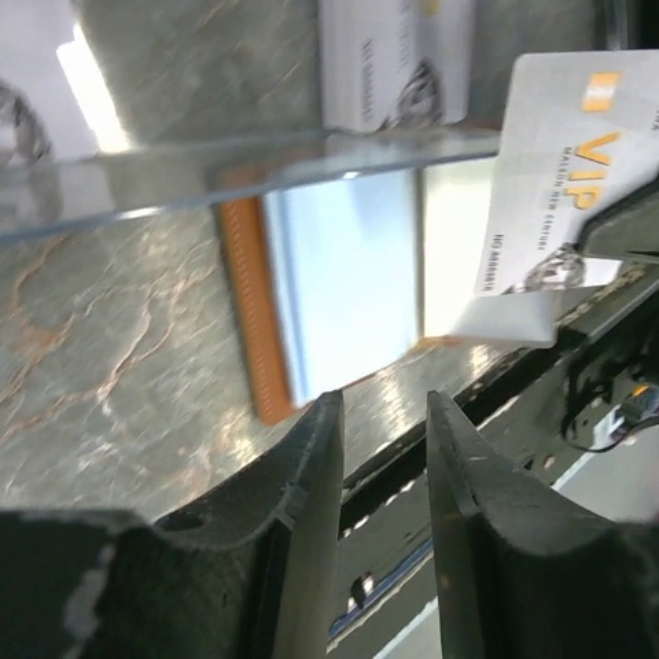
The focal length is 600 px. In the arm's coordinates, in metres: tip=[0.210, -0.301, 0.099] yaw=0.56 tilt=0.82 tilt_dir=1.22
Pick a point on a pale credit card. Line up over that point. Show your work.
Pale credit card: at (595, 102)
Going straight down, the gripper lands at: (221, 304)
Error right in the picture ≈ 0.075 m
Error up in the picture ≈ 0.069 m
Picture right, in the arm's axes = (cos(yaw), sin(yaw)) = (cos(0.56), sin(0.56)) = (0.847, 0.531)
Picture up, in the arm's axes = (-sin(yaw), cos(yaw)) = (-0.531, 0.847)
Move = error right × picture right + error up × picture up = 0.075 × (0.847, 0.531) + 0.069 × (-0.531, 0.847) = (0.027, 0.098) m
Goal = tip + move = (0.210, -0.301) + (0.027, 0.098) = (0.237, -0.203) m
Distance to move = √(0.027² + 0.098²) = 0.102 m
Lined up already (within 0.02 m)? 0.102 ≥ 0.02, so no
